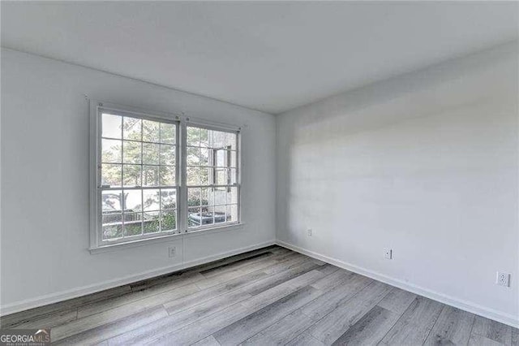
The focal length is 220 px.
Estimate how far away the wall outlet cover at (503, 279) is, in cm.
199.3
